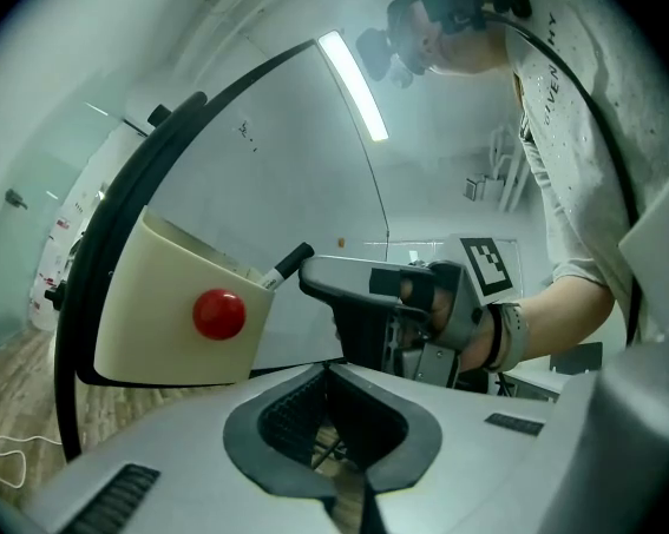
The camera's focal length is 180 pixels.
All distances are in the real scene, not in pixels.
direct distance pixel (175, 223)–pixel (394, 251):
297.9 centimetres
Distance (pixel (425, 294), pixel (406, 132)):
318.0 centimetres
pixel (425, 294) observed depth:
13.4 centimetres
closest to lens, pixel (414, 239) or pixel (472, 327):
pixel (472, 327)
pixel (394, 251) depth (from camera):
288.4 centimetres
